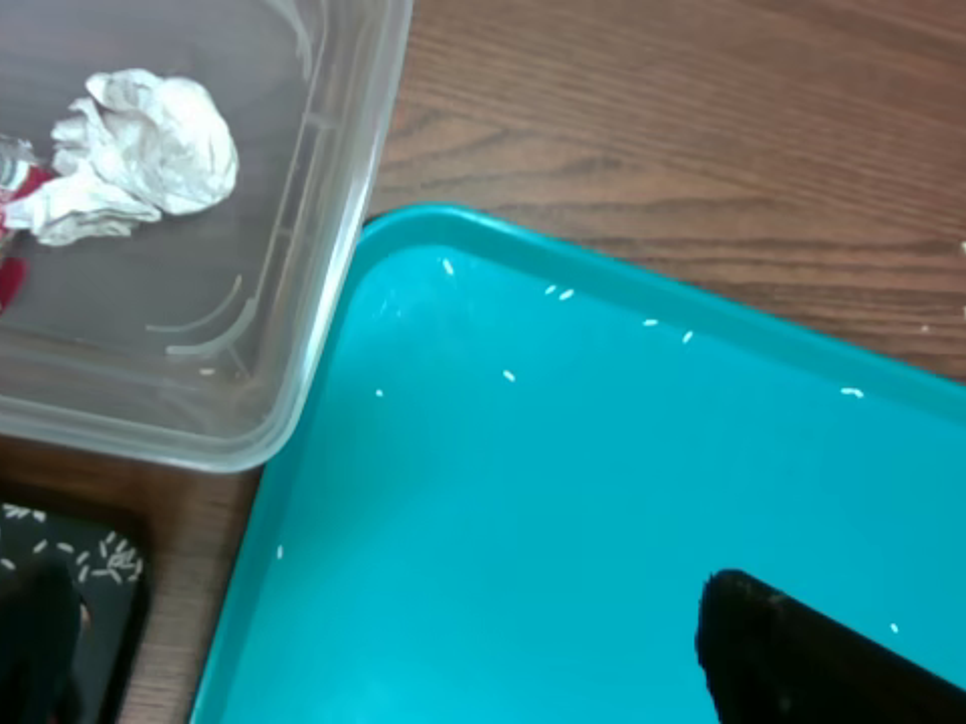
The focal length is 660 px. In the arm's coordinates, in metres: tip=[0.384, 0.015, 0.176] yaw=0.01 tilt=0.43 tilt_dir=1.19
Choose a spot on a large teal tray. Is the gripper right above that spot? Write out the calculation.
Large teal tray: at (586, 439)
Spot straight below the gripper: (311, 420)
Error right in the picture ≈ 0.124 m
Error up in the picture ≈ -0.010 m
Picture right, in the arm's axes = (cos(yaw), sin(yaw)) = (cos(0.01), sin(0.01)) = (1.000, 0.010)
Picture up, in the arm's axes = (-sin(yaw), cos(yaw)) = (-0.010, 1.000)
Move = error right × picture right + error up × picture up = 0.124 × (1.000, 0.010) + (-0.010) × (-0.010, 1.000) = (0.124, -0.009) m
New position = tip + move = (0.384, 0.015) + (0.124, -0.009) = (0.508, 0.006) m
Distance to move = √(0.124² + (-0.009)²) = 0.124 m
Lined up (within 0.02 m)? 0.124 ≥ 0.02, so no
